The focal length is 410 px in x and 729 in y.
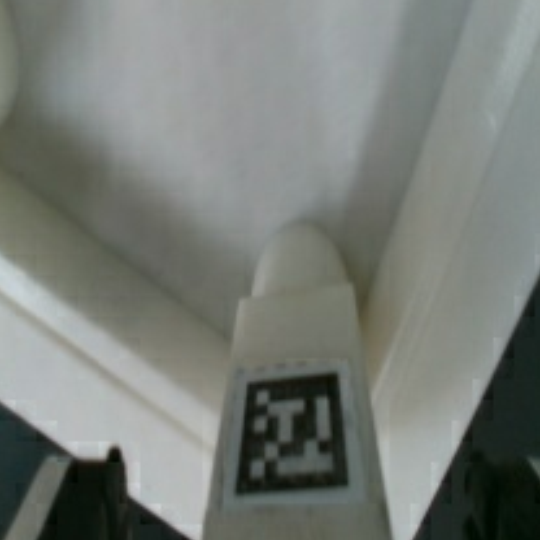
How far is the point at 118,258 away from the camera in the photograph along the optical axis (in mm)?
136

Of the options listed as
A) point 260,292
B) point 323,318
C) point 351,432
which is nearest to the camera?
point 351,432

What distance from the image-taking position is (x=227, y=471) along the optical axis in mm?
76

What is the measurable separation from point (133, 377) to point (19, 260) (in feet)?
0.120

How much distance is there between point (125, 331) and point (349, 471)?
0.243 ft

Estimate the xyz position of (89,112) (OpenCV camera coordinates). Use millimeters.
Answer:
(-55, -27, 126)

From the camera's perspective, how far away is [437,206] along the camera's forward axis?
10.2 centimetres

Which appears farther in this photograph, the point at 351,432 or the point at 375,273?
the point at 375,273

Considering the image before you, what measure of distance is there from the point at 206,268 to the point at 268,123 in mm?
34

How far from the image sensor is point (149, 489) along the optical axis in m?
0.129

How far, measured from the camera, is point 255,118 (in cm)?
12.4

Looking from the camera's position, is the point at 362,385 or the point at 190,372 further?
the point at 190,372

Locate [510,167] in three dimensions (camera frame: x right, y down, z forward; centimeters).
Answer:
(5.6, -1.4, 9.7)

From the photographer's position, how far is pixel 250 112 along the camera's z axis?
0.405 feet

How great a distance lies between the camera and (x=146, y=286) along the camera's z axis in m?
0.136

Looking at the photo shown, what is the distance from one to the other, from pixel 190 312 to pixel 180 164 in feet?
0.095

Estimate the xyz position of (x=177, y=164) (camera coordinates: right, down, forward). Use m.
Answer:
(-0.029, -0.019, 0.128)

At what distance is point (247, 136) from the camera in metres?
0.125

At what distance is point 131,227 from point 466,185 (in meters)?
0.099

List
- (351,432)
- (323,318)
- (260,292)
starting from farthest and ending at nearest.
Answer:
(260,292)
(323,318)
(351,432)

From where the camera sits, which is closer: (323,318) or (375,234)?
(323,318)

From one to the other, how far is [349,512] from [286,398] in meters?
0.021

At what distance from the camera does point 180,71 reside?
0.400 ft
